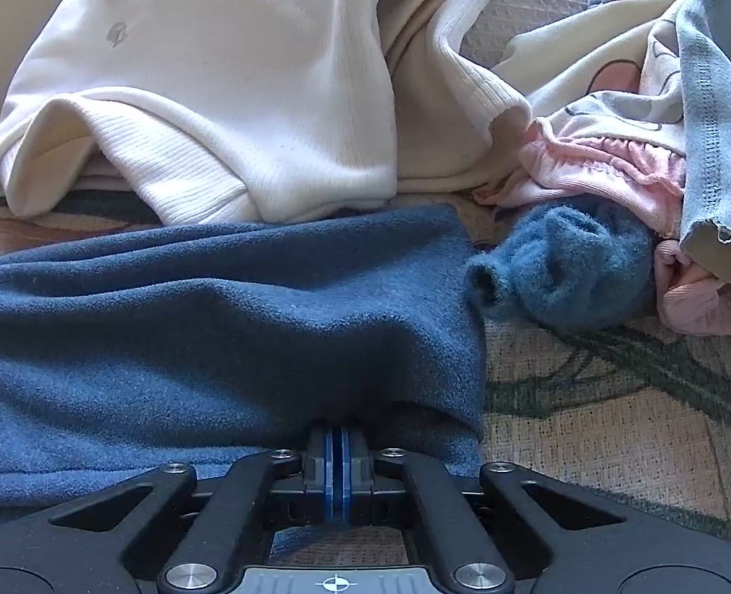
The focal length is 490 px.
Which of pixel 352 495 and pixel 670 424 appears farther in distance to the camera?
pixel 670 424

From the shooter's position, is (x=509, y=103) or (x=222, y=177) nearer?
(x=509, y=103)

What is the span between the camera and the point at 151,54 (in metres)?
0.24

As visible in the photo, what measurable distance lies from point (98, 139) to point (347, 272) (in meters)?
0.13

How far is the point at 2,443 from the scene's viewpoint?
0.14 metres

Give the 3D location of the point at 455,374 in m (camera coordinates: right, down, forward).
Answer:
(0.026, 0.022, 0.141)

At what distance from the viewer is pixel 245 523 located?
0.07 metres

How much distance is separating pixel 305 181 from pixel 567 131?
10.1cm

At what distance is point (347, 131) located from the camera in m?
0.18

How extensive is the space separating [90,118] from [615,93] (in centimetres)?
21.8

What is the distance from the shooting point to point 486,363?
153 millimetres

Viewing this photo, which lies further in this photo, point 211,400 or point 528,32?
point 528,32

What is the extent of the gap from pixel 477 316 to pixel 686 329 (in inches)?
2.92

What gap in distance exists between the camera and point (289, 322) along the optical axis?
14.4 centimetres

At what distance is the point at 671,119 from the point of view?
0.472 ft

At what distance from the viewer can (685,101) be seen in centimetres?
13.3

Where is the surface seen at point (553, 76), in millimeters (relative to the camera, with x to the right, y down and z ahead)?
(88, -102, 200)

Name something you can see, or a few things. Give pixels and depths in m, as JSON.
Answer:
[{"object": "cream sweater", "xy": [230, 76], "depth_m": 0.217}, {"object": "trousers", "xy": [177, 333], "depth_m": 0.153}, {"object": "balled blue sock", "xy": [574, 274], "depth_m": 0.131}, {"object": "pink garment", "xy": [607, 168], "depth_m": 0.144}]
